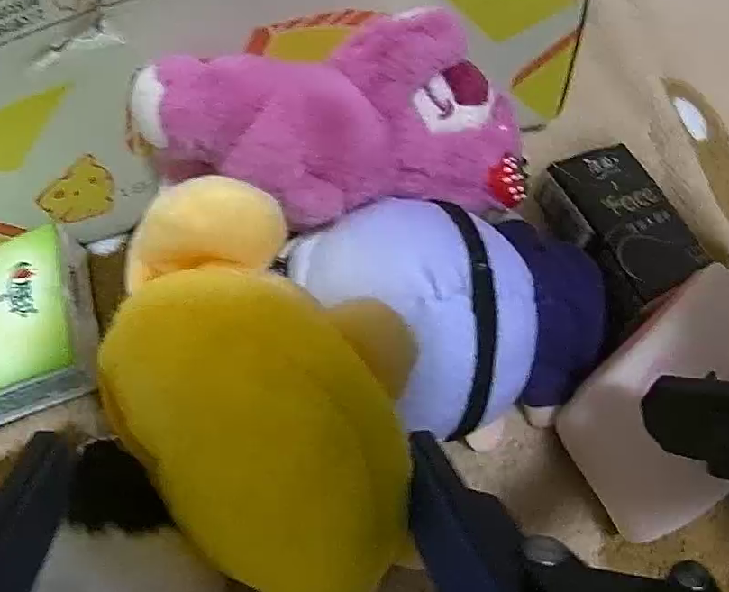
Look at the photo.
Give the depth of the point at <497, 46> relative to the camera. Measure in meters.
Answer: about 0.179m
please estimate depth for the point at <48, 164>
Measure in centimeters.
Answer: about 15.0cm
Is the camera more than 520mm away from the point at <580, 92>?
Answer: no
